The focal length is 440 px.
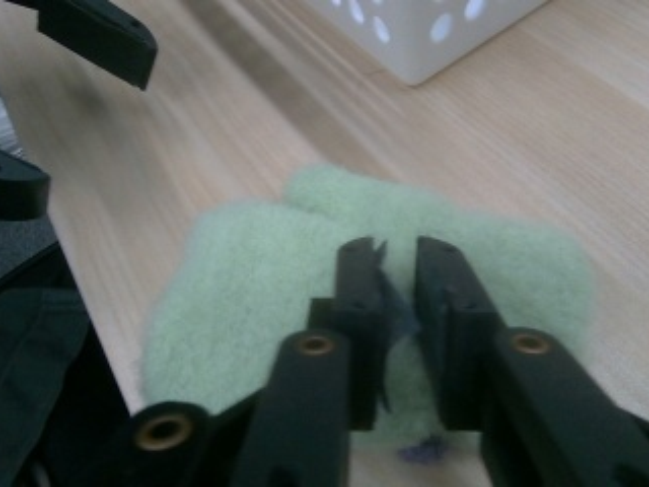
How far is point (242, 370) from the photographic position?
0.320 feet

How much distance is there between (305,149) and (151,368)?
0.091 metres

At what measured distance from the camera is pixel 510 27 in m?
0.170

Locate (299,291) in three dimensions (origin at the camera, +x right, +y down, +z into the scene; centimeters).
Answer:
(-0.5, 1.1, 9.8)

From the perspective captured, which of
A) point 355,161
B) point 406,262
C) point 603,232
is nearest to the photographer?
point 406,262

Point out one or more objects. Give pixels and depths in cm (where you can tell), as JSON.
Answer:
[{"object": "pale green fluffy cloth", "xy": [238, 283]}, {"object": "white perforated basket", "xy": [433, 39], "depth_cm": 14.9}]

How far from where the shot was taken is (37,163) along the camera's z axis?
0.194m

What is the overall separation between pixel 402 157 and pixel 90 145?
5.21 inches

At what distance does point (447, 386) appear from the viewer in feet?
0.231

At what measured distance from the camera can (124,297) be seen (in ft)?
0.503

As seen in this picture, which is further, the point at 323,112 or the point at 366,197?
the point at 323,112

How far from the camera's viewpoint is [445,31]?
0.491ft

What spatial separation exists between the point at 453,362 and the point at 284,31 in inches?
6.95

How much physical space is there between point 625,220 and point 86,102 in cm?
22.0

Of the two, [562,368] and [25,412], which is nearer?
[562,368]

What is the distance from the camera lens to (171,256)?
0.157 meters

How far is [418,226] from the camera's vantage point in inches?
4.22

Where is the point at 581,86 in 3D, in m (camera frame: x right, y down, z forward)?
(0.092, -0.056, 0.151)
